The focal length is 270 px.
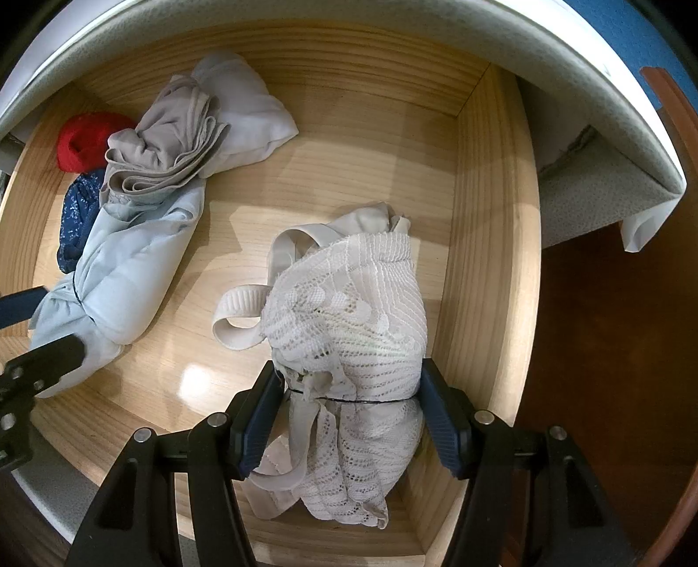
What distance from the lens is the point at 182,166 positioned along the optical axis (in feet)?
0.362

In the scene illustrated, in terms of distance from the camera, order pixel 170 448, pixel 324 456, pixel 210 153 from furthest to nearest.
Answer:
pixel 210 153, pixel 324 456, pixel 170 448

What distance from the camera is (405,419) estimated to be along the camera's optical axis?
0.093 metres

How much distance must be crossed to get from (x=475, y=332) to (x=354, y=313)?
0.063m

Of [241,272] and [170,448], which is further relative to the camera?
[241,272]

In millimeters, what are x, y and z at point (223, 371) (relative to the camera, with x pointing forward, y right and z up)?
(137, -73, -50)

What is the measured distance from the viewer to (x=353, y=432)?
0.285 ft

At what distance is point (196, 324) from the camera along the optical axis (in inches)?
5.46

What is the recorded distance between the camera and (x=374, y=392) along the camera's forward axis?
90 mm

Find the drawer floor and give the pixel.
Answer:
(371, 143)

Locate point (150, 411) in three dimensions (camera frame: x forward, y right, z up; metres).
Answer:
(0.126, -0.132, -0.083)

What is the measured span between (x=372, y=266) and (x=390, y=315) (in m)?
0.019

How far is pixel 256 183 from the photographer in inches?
6.08

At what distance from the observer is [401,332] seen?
0.091m

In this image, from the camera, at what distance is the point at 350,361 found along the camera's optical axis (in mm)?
88

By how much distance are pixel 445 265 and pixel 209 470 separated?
15.8 cm

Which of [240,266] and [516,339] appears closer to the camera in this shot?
[516,339]

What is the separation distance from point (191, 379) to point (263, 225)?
0.341 feet
